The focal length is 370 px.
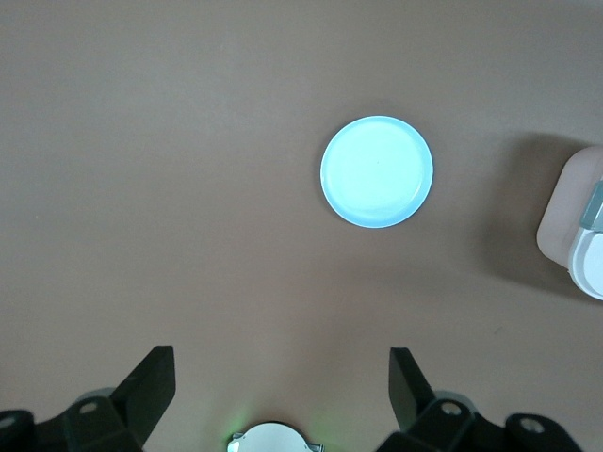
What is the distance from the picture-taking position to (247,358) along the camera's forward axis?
71.1 centimetres

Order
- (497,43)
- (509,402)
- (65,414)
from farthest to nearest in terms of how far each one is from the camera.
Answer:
(509,402) > (497,43) > (65,414)

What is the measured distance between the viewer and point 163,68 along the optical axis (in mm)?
610

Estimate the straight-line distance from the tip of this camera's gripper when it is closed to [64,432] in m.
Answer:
0.087

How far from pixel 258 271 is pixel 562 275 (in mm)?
543

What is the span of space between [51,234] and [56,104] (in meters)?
0.237

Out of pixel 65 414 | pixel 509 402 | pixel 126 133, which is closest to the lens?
pixel 65 414

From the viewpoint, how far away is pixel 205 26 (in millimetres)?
593

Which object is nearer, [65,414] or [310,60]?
[65,414]

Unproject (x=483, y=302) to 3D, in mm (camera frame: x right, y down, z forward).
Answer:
(327, 133, 662)

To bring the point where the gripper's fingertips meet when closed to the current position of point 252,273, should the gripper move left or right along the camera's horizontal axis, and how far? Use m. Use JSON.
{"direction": "left", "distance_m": 0.087}

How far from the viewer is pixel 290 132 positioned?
620mm

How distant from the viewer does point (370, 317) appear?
680 mm

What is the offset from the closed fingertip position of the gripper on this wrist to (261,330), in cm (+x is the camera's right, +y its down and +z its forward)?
(-7.2, 12.9, 53.3)

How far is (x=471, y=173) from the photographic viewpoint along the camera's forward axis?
0.617 metres

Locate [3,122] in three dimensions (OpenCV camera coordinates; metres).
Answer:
(-0.534, -0.190, 0.642)

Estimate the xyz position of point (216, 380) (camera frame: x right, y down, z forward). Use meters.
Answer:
(-0.176, 0.301, 0.726)

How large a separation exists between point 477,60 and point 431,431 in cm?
63.3

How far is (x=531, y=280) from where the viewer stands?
649 mm

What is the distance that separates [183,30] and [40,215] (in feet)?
1.397

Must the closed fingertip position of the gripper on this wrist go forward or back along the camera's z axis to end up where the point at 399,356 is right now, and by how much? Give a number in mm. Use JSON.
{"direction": "back", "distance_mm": 23}

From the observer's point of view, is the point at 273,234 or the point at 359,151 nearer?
the point at 359,151

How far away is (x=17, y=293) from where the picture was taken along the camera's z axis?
0.709 metres

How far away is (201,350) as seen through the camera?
0.713 meters

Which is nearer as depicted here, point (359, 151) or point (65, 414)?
point (65, 414)

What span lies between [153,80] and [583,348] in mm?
908

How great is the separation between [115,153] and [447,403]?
0.681 meters
